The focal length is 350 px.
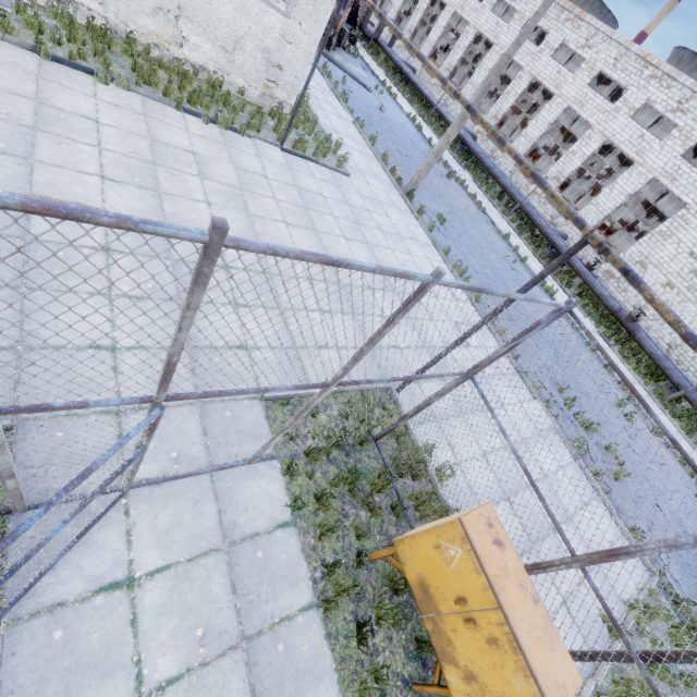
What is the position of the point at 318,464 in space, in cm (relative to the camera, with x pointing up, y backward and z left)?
(-186, -559, 48)

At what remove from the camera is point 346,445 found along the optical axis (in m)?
6.20

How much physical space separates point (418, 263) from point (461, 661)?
35.3 ft

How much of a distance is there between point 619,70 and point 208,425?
1386 inches

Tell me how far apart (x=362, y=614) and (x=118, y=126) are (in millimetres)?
10632

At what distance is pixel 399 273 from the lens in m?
2.28

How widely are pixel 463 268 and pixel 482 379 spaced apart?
519 cm

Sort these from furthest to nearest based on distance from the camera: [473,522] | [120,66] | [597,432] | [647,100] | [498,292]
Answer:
[647,100], [597,432], [120,66], [473,522], [498,292]

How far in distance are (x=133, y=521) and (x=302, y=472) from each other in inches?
89.5

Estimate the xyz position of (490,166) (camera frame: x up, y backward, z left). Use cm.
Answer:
(1422, -2717, -1108)

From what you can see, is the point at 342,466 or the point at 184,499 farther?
the point at 342,466

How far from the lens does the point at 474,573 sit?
12.4 feet

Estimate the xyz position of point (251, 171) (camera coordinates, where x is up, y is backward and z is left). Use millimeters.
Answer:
(5011, -9867, 2760)

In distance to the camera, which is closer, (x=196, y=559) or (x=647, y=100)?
(x=196, y=559)

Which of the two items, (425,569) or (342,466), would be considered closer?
(425,569)

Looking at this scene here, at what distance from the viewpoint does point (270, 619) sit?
13.7 feet

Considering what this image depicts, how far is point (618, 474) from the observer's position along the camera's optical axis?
10750mm

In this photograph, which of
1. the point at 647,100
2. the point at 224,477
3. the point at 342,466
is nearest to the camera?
the point at 224,477

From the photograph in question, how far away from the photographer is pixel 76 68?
27.1 ft

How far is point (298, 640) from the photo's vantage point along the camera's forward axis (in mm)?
4195

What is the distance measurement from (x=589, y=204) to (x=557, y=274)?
865 centimetres

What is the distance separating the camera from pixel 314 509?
5.23 metres

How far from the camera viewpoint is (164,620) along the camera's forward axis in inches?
145
